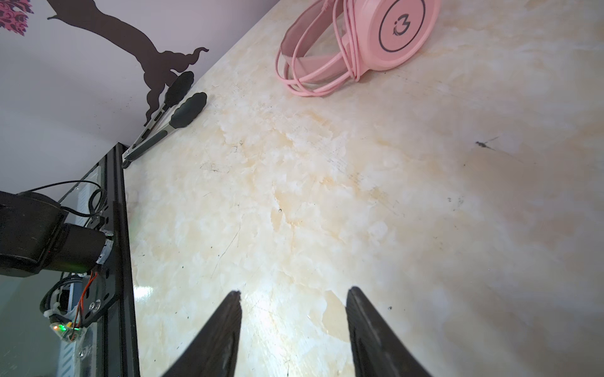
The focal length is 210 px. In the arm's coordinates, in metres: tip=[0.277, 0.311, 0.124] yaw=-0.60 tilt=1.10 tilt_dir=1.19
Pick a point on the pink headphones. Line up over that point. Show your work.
Pink headphones: pixel (388, 26)
Spot straight below the gripper: (343, 311)
Offset right in the picture ≈ 0.099 m
Offset up in the picture ≈ 0.243 m
Picture right, in the arm's axes = (cos(yaw), sin(yaw)) = (cos(-0.60), sin(-0.60)) = (0.825, -0.565)
Picture up, in the arm's axes = (-sin(yaw), cos(yaw)) = (0.565, 0.825)
Move = offset right * picture right + offset up * picture up = 0.099 * (0.825, -0.565) + 0.243 * (0.565, 0.825) = (0.219, 0.145) m
Target = tip + move = (0.277, 0.311) + (0.219, 0.145) = (0.496, 0.456) m
Length of the move = sqrt(0.219^2 + 0.145^2) = 0.263 m
Lined up to begin with (within 0.02 m)? 0.263 >= 0.02, so no
